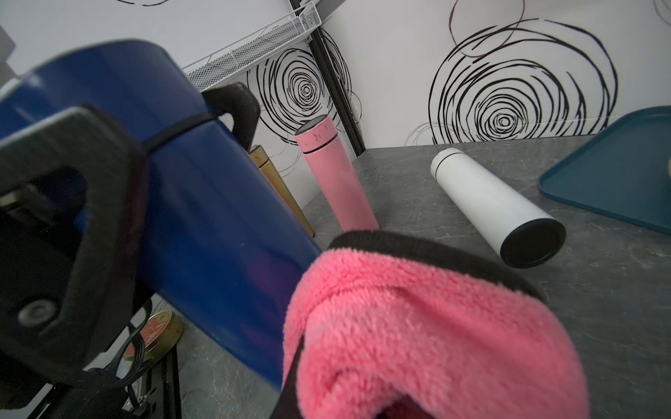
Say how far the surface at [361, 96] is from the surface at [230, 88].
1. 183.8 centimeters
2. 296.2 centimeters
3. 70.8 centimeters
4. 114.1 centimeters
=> 3.
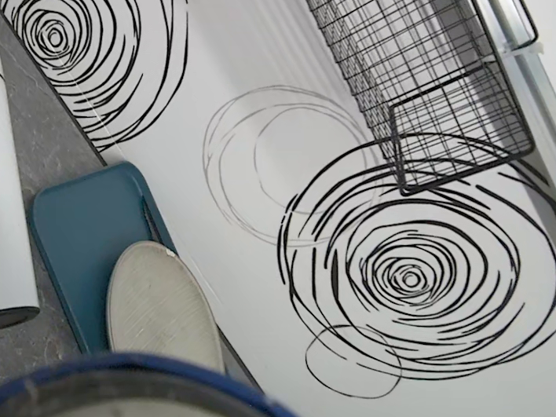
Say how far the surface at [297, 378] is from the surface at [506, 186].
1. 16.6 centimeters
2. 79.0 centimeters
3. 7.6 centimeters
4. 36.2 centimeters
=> 4.
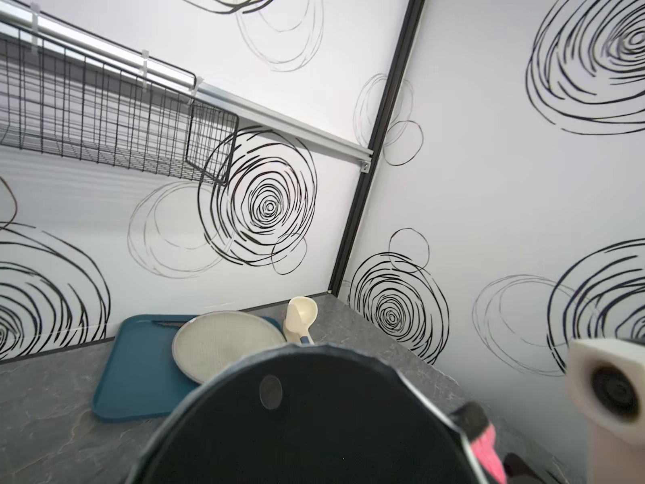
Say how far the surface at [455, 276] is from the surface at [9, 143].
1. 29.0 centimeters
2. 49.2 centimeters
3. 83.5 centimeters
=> 3.
